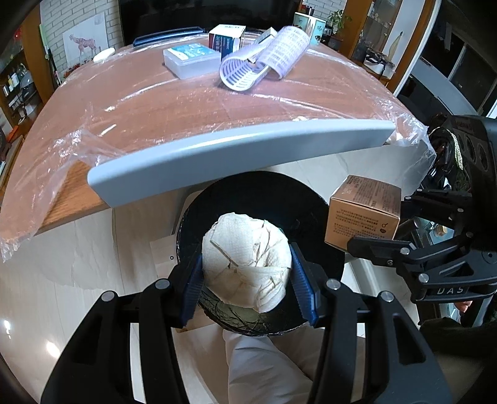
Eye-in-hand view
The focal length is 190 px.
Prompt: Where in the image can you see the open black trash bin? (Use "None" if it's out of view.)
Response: (193,218)

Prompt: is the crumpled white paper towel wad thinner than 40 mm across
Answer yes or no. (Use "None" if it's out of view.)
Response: No

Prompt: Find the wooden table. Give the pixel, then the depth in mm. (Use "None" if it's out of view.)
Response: (155,109), 150 mm

